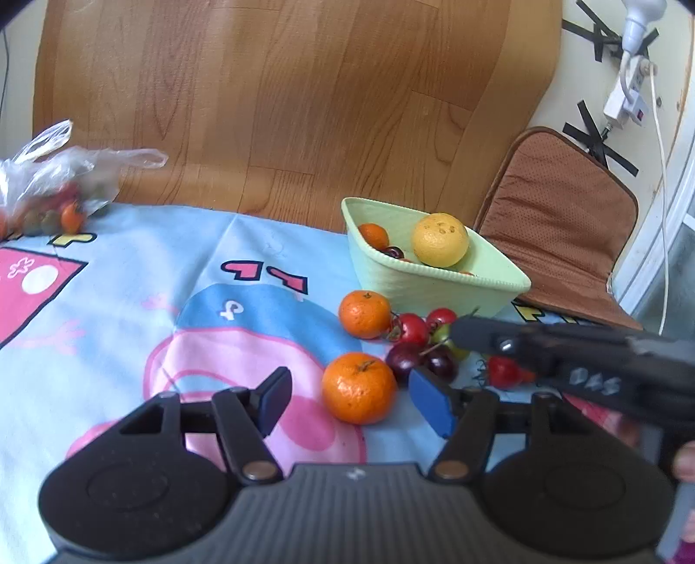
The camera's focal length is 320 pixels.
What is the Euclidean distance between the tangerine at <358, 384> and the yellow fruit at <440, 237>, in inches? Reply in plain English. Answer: I get 9 inches.
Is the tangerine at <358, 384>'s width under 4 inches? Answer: yes
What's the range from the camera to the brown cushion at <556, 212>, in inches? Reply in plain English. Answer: Around 17 inches.
